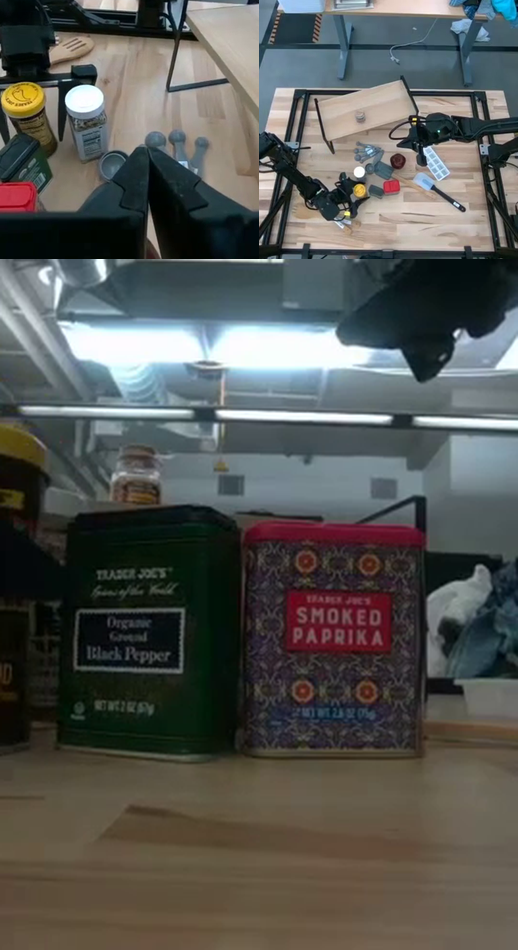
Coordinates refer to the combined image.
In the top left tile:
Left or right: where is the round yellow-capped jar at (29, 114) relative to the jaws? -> Left.
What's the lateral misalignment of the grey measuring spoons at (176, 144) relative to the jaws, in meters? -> 0.070 meters to the right.
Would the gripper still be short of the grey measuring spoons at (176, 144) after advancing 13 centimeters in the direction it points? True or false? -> True.
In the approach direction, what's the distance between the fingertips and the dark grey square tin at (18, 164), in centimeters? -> 14.6 centimeters.
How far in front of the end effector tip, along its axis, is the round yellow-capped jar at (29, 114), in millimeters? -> 178 millimeters.
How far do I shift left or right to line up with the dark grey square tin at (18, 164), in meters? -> 0.121 meters to the left.
